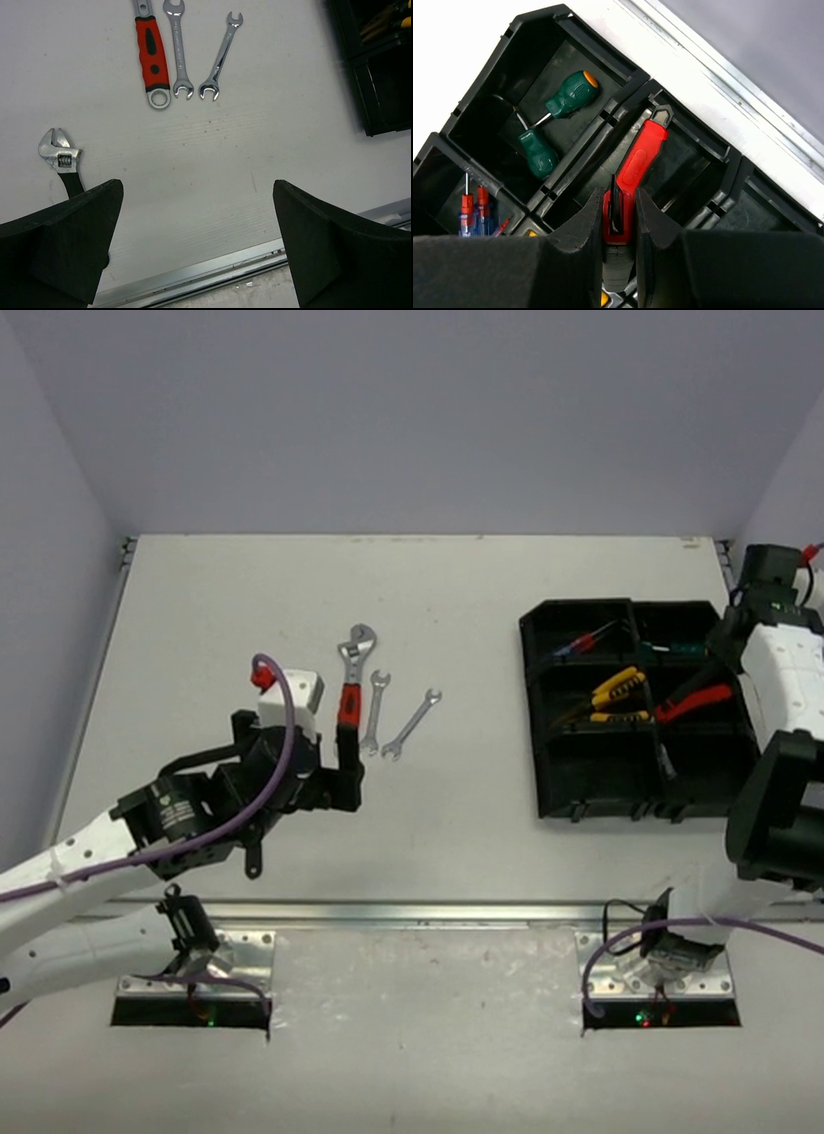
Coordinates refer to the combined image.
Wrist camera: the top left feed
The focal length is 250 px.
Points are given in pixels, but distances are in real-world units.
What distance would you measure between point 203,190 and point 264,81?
189 millimetres

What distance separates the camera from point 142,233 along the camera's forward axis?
0.330 m

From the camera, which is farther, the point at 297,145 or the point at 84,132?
the point at 297,145

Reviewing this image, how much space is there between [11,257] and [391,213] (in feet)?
1.574

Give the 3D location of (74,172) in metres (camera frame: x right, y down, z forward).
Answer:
(-0.169, 0.020, 0.317)

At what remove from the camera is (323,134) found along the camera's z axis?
1.273 ft

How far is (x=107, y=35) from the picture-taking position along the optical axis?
0.349 m

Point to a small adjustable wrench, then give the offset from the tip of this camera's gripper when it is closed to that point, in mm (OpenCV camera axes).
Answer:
[59,154], offset (-180, -20, 163)

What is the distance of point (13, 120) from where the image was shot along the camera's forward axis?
12.52 inches

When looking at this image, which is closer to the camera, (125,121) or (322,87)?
(125,121)

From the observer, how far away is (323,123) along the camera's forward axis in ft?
1.279

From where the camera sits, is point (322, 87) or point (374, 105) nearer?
point (374, 105)

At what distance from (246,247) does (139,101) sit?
0.251 m

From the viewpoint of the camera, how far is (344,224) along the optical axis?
79mm

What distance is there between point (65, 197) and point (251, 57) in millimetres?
328

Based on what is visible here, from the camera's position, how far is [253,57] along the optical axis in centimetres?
38.2

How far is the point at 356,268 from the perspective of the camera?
0.067 meters

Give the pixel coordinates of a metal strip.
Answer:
(212, 268)

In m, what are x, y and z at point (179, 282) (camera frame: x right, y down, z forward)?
(-0.037, 0.165, 0.330)

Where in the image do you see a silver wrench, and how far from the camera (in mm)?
(177, 54), 361 mm

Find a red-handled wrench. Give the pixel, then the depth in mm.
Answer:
(153, 54), 341 mm
